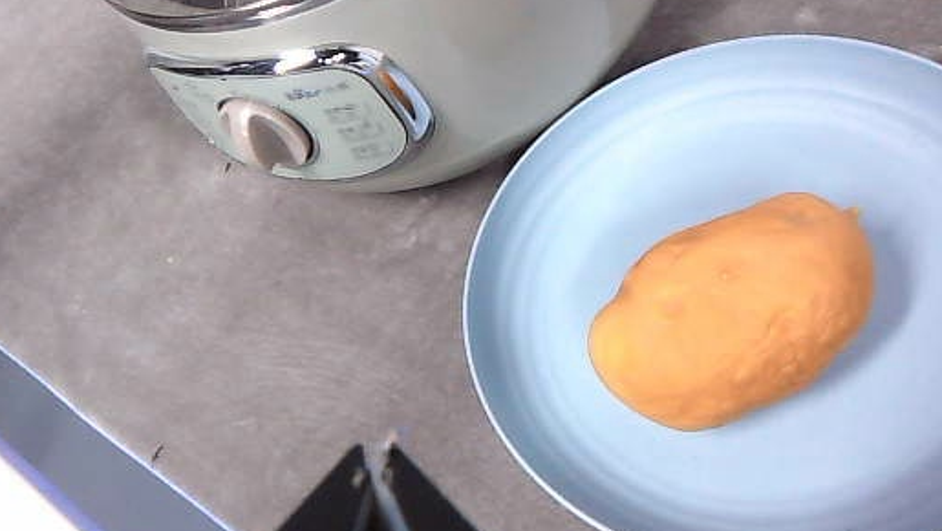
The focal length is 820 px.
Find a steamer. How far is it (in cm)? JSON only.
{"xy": [509, 19], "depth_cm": 29.4}
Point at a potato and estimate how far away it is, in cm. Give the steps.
Position in the image: (736, 312)
Edge pixels: (702, 224), (768, 405)
Size in the image = √((768 - 702)² + (405 - 224)²) = 193 px
True size ≈ 6.1 cm
Distance from the camera = focal length × true size / size in the image = 820 × 6.1 / 193 = 25.9 cm
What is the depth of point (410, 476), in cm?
11.8
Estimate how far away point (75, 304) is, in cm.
46.6
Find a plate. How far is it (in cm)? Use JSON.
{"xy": [545, 275], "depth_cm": 34.0}
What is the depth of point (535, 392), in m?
0.32
